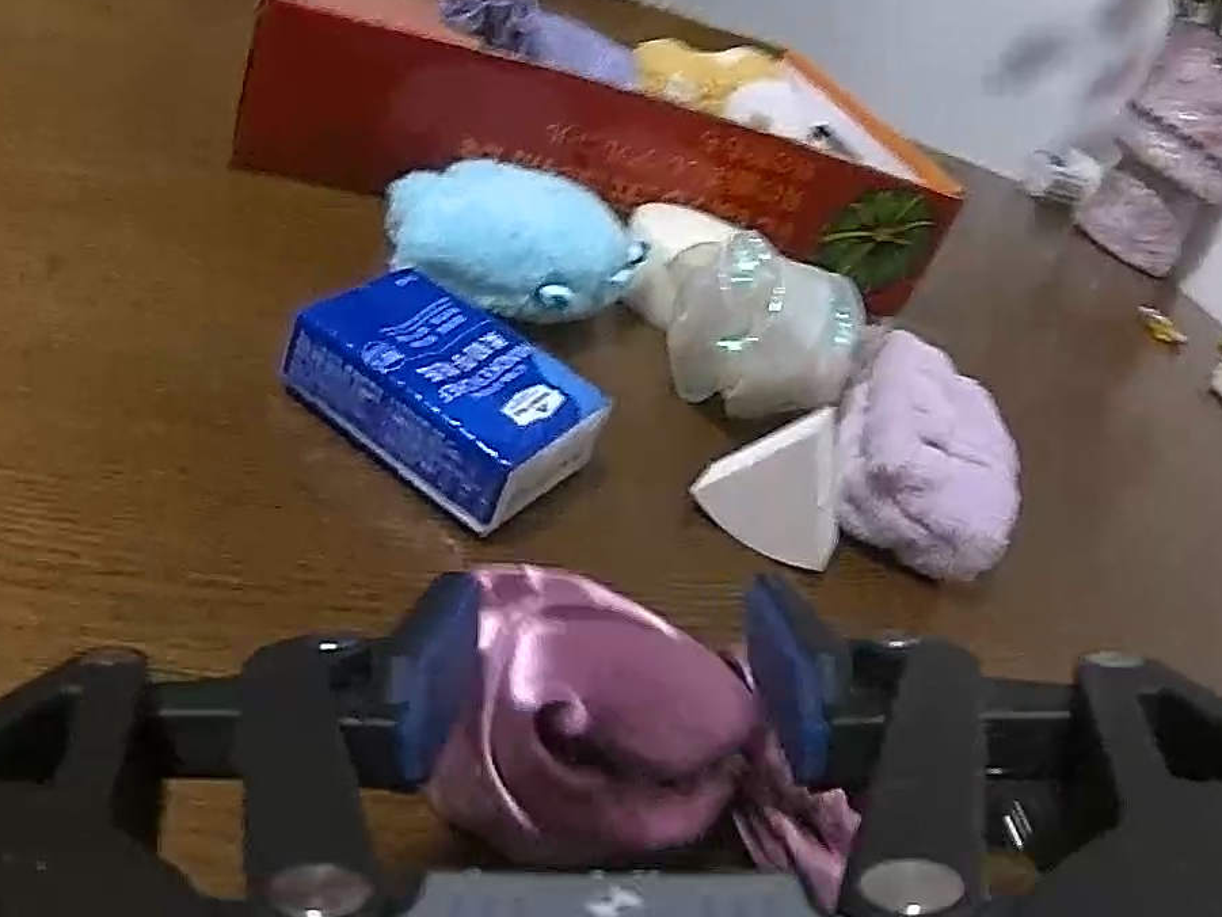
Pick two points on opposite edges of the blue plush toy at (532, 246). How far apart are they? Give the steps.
Physical size: about 8.7 cm
Opposite edges: (387, 214), (635, 269)
Apparent size = sqrt((635 - 387)^2 + (269 - 214)^2) = 254 px
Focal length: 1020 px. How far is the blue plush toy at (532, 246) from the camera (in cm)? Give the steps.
Distance from the camera = focal length * physical size / apparent size = 1020 * 8.7 / 254 = 34.9 cm
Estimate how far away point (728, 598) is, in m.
0.265
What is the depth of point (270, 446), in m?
0.247
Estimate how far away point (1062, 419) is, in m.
0.474
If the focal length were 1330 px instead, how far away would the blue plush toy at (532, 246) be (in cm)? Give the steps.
Distance from the camera = focal length * physical size / apparent size = 1330 * 8.7 / 254 = 45.6 cm
